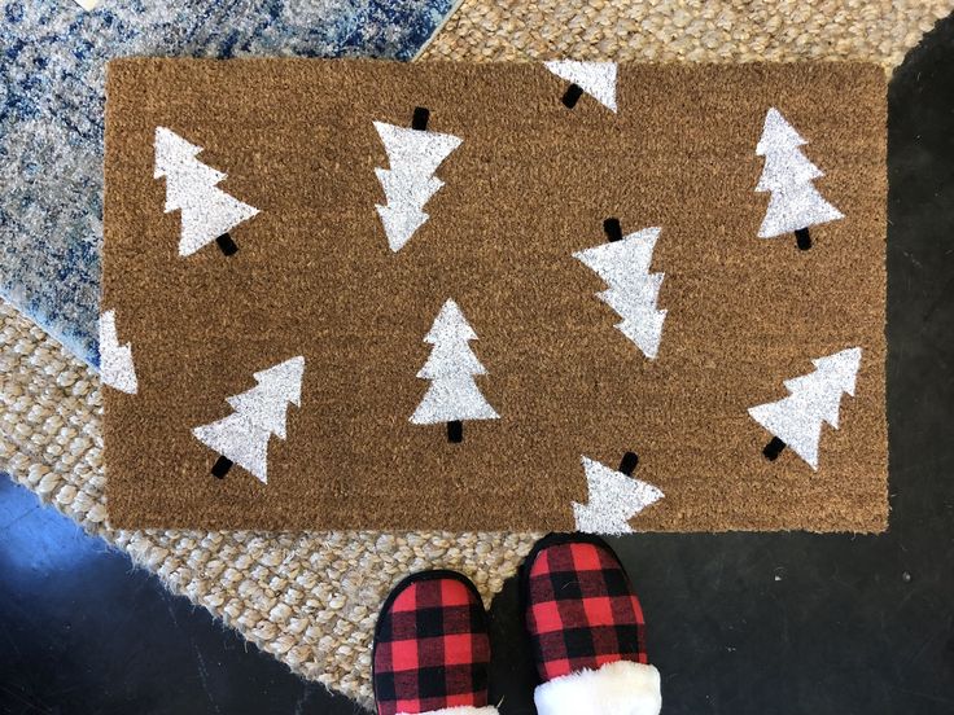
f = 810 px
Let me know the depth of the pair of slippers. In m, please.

0.794 meters.

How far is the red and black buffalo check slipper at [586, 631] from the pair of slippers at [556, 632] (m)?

0.029 meters.

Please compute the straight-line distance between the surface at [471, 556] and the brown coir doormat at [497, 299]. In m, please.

0.259 meters.

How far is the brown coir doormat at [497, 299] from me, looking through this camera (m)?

0.769 meters.

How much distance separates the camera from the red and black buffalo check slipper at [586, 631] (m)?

0.794 meters.

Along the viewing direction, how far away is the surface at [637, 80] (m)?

0.771 meters.

